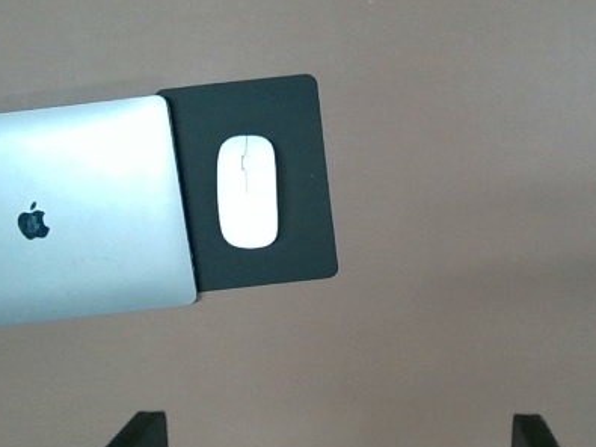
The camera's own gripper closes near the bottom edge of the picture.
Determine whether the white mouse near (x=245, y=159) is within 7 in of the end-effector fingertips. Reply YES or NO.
NO.
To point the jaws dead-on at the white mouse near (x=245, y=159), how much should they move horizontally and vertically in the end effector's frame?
Left 4.7 in and up 3.5 in.
